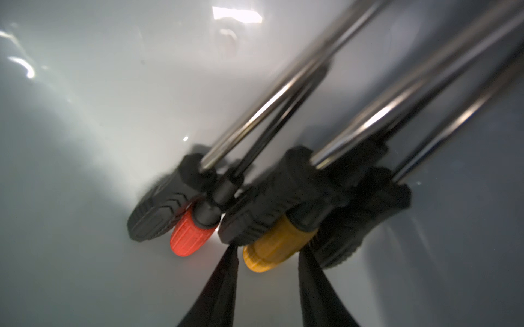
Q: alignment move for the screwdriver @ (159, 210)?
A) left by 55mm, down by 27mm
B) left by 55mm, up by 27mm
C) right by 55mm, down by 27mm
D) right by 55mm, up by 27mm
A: B)
